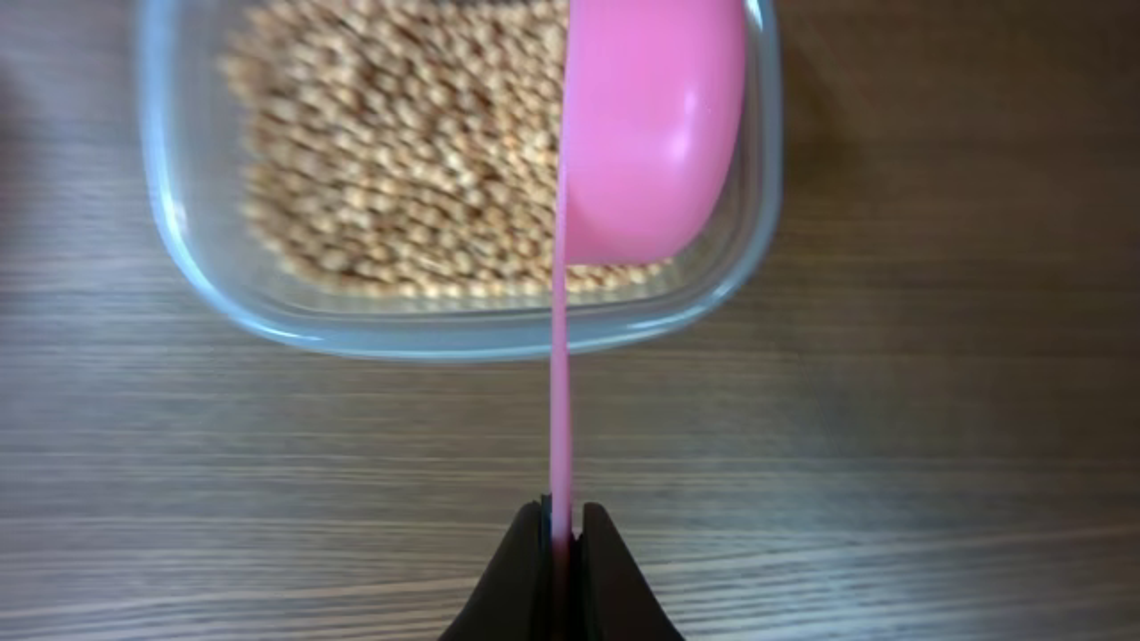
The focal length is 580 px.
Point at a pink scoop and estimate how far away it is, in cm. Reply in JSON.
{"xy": [654, 52], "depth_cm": 9.9}
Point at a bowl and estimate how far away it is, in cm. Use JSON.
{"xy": [449, 330], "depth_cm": 15.6}
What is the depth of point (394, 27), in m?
0.183
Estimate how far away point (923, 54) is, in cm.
23.4
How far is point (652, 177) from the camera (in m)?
0.105
